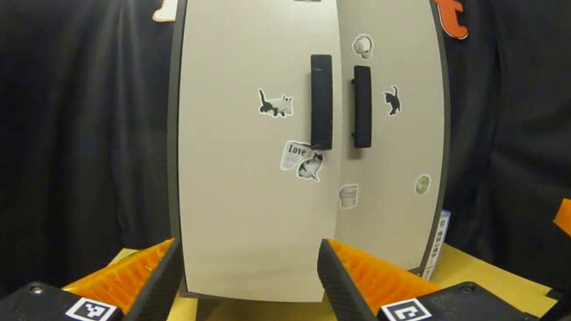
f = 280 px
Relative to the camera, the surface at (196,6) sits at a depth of 31.9 centimeters.
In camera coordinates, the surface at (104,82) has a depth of 63.7 centimeters.
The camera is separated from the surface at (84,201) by 59.6 centimeters.
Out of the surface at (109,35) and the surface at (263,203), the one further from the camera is the surface at (109,35).
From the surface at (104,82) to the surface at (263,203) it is 63.3 centimeters.
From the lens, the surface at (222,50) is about 33.5 centimeters away.
